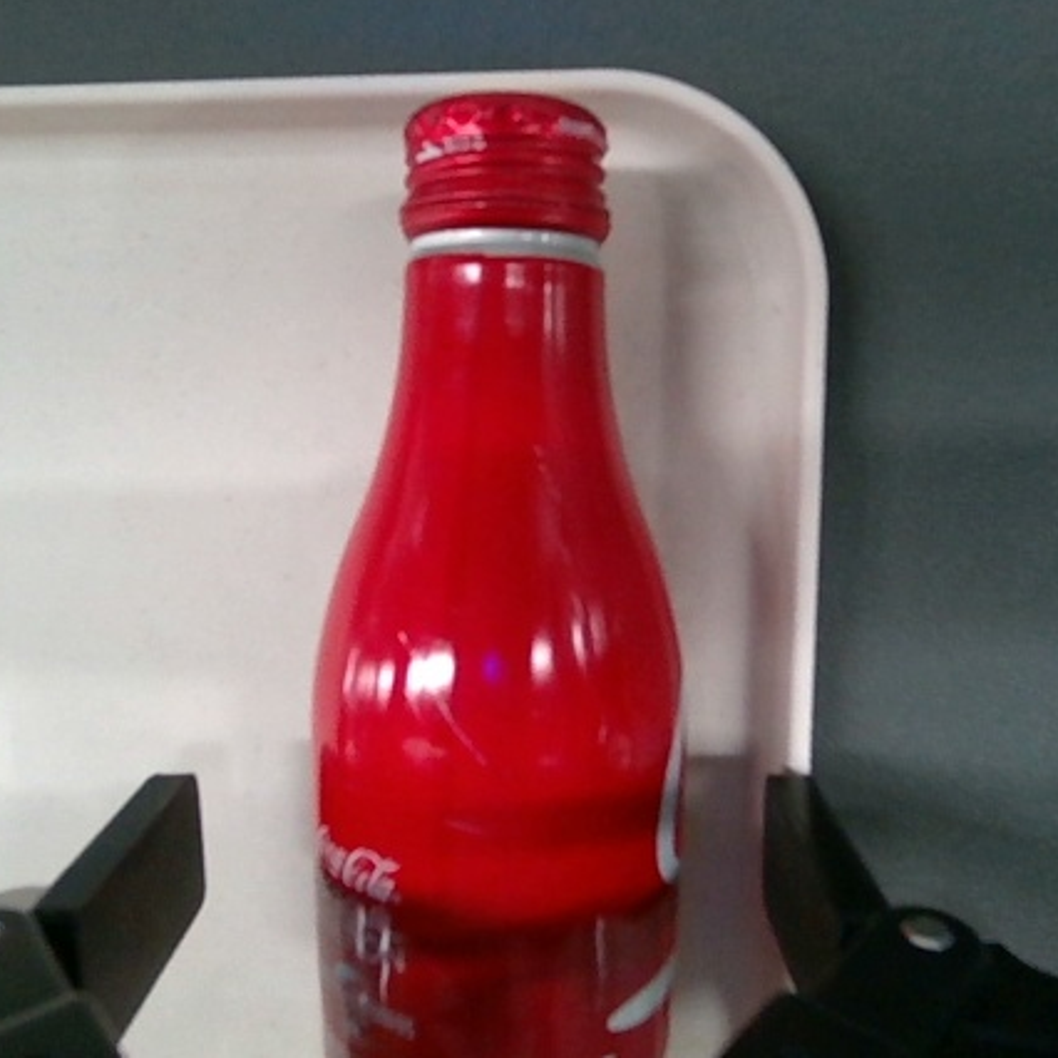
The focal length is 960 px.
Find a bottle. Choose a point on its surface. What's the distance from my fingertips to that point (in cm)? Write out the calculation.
Where the fingertips would meet: at (472, 792), depth ≈ 15.5 cm
Bottle: at (502, 612), depth ≈ 12.2 cm
Ahead = object depth − fingertip depth = 12.2 − 15.5 = -3.3 cm
Right of the fingertips ≈ 0.6 cm
Down from the fingertips ≈ -3.4 cm
Straight-line distance = √(ahead² + right² + down²) = √((-3.3)² + 0.6² + (-3.4)²) = 4.8 cm
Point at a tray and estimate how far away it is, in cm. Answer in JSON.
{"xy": [26, 415], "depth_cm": 17.0}
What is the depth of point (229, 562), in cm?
16.6
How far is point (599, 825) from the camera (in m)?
0.123
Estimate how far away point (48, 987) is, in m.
0.092
